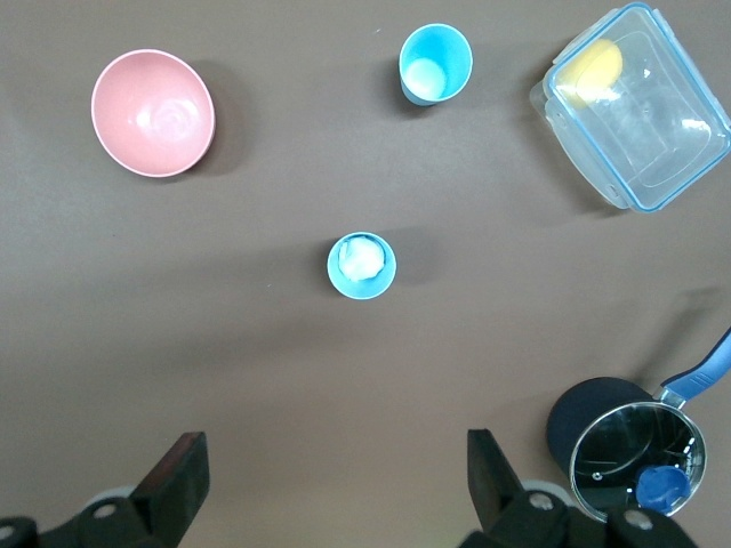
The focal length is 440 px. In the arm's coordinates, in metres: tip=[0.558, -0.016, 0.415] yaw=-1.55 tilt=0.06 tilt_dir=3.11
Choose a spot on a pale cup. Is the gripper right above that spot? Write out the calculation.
Pale cup: pixel (362, 266)
Where the gripper would land: (357, 266)
Error right in the picture ≈ 0.006 m
Error up in the picture ≈ 0.000 m
Picture right, in the arm's axes = (cos(yaw), sin(yaw)) = (cos(-1.55), sin(-1.55)) = (0.021, -1.000)
Picture up, in the arm's axes = (-sin(yaw), cos(yaw)) = (1.000, 0.021)
Move = error right · picture right + error up · picture up = 0.006 · (0.021, -1.000) + 0.000 · (1.000, 0.021) = (0.000, -0.006) m
Goal = tip + move = (0.558, -0.016) + (0.000, -0.006) = (0.558, -0.022) m
Length of the move = √(0.000² + (-0.006)²) = 0.006 m
Lined up (within 0.02 m)? 0.006 < 0.02, so yes
